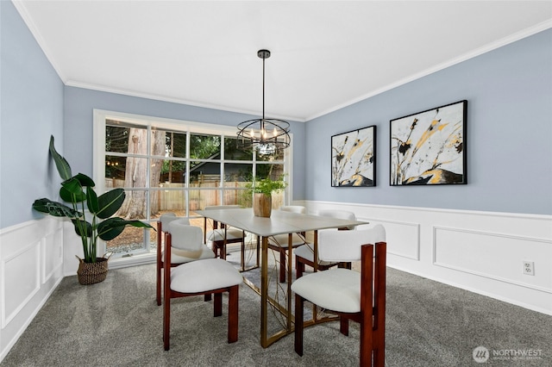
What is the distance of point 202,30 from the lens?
2381 millimetres

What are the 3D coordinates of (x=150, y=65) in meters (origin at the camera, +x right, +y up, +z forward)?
(-1.43, 1.34, 3.06)

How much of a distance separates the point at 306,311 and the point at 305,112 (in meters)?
3.55

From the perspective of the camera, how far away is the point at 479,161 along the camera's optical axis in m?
2.75

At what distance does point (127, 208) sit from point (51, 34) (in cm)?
231

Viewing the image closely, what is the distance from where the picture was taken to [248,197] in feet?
16.1

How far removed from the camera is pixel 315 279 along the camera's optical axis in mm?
1649

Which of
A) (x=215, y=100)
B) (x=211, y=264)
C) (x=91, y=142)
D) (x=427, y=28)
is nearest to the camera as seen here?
(x=211, y=264)

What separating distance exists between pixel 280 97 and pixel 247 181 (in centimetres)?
163

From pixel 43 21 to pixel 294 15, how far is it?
2.10 m

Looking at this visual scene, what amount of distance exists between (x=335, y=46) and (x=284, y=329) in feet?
8.50

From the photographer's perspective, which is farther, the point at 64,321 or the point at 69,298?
the point at 69,298

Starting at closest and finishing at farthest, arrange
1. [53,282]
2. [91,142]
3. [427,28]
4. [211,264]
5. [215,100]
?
[211,264] → [427,28] → [53,282] → [91,142] → [215,100]

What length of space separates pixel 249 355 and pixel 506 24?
336cm

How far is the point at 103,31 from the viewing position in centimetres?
240

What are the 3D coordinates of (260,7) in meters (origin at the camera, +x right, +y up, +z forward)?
(-0.12, 1.36, 2.07)

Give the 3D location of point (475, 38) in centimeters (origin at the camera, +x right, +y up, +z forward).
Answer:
(188, 137, 253)

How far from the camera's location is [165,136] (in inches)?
166

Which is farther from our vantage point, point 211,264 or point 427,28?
point 427,28

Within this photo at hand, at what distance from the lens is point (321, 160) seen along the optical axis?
4.96 metres

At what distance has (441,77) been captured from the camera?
309 cm

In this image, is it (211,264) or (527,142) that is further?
(527,142)

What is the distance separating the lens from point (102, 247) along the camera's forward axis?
12.0 feet
